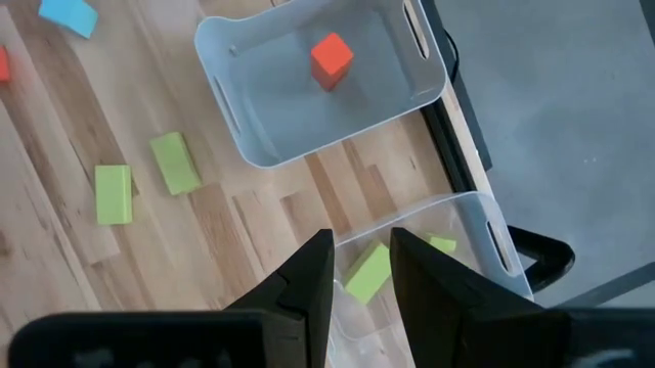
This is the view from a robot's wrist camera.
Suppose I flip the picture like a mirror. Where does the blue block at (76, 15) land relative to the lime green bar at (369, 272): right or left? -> right
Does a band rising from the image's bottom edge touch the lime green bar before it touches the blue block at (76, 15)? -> yes
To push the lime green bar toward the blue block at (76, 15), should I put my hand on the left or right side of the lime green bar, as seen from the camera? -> right
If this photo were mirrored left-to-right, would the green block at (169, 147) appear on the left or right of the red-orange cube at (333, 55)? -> right
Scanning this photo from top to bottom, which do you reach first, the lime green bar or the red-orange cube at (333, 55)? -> the red-orange cube
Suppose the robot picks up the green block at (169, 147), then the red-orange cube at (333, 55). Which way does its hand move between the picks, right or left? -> right
